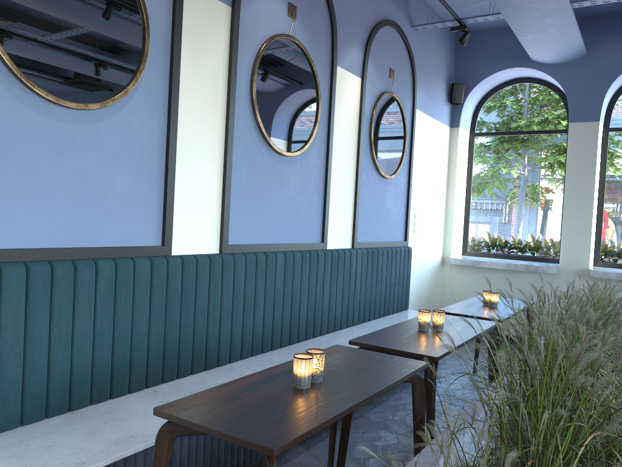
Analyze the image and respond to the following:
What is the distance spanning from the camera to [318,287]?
429cm

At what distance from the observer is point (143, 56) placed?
2769mm

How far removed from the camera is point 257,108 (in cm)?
358

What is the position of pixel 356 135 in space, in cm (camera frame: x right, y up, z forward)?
(41, 88, 484)

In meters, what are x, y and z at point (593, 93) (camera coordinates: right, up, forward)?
(3.24, 1.60, 6.17)

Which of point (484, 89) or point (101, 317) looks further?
point (484, 89)

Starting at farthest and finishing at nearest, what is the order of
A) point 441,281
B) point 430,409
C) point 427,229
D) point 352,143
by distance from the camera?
point 441,281, point 427,229, point 352,143, point 430,409

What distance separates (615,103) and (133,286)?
6.16 meters

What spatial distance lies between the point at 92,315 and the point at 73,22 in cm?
135

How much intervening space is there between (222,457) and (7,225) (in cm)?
146

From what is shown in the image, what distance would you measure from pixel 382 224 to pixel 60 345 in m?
3.59

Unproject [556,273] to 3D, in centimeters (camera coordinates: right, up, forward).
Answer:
(290, -48, 637)

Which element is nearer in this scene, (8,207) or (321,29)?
(8,207)

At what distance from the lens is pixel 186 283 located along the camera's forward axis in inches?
120

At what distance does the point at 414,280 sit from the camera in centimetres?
628

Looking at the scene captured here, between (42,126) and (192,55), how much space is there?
1.04 meters

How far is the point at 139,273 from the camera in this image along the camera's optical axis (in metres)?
2.77

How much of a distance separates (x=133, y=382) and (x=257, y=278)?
3.63 ft

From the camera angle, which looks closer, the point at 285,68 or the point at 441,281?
the point at 285,68

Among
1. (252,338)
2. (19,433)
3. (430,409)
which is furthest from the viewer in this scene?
(252,338)

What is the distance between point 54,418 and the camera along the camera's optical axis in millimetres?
2399

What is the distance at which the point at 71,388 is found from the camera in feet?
8.14

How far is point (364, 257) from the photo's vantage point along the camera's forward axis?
496cm
